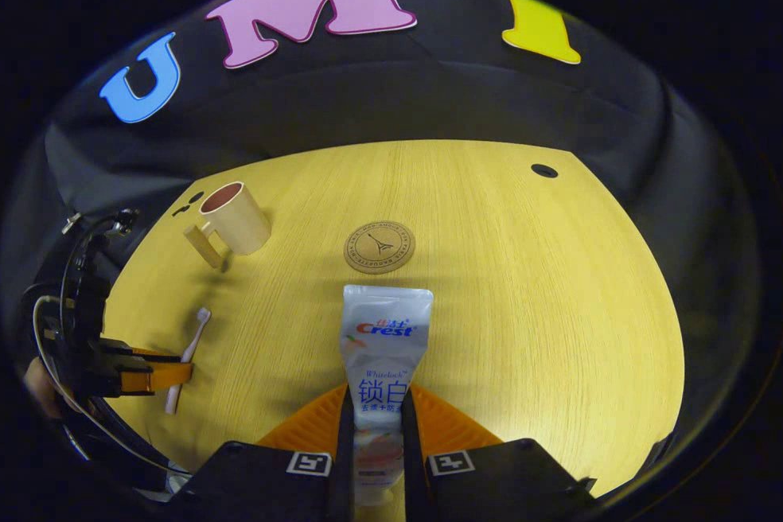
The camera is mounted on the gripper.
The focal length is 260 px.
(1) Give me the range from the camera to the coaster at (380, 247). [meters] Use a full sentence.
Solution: The coaster at (380, 247) is at a depth of 0.312 meters.
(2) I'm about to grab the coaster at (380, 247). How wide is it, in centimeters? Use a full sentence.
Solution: Side to side, the width of the coaster at (380, 247) is about 8.5 centimeters.
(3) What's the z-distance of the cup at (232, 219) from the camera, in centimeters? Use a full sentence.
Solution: In camera coordinates, the cup at (232, 219) has a depth of 29.8 centimeters.
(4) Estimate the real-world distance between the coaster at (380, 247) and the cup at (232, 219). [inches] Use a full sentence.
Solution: The actual distance between the coaster at (380, 247) and the cup at (232, 219) is close to 8.0 inches.
